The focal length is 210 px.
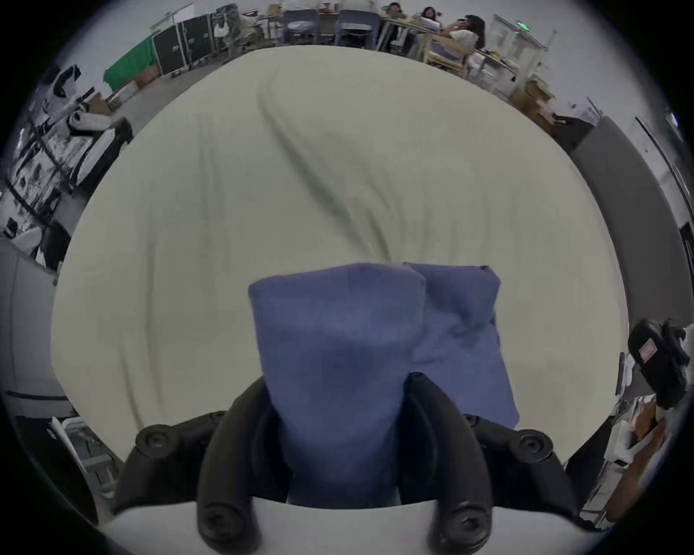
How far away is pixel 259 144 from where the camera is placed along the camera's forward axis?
9.19 inches

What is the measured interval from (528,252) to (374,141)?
0.292 meters

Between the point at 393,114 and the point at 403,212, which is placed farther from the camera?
the point at 393,114

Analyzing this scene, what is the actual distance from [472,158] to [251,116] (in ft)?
1.313

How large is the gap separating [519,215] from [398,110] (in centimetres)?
29.8

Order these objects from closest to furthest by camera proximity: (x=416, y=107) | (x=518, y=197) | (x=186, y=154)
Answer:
(x=186, y=154) < (x=518, y=197) < (x=416, y=107)

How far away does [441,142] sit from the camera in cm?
28.4

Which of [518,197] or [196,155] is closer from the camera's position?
[196,155]

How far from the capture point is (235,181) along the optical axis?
214 millimetres

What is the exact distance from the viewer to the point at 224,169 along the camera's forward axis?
0.215 metres

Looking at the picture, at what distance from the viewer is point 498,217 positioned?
0.244 metres

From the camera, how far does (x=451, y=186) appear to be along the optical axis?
24.7cm

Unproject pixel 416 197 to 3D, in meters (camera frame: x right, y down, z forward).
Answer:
(0.084, -0.100, 0.230)

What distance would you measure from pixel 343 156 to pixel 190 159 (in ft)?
0.769

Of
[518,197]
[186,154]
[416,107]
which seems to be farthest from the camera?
[416,107]

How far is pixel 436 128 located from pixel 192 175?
42.4 centimetres

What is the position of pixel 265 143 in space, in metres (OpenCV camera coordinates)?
(-0.115, -0.191, 0.235)

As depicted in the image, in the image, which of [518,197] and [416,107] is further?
[416,107]

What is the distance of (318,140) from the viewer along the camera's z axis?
0.245 m

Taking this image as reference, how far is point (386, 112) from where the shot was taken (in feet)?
0.971

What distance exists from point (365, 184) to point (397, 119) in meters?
0.198

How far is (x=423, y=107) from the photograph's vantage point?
33.2cm

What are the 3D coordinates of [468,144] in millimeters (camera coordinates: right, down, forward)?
(237, -264, 302)
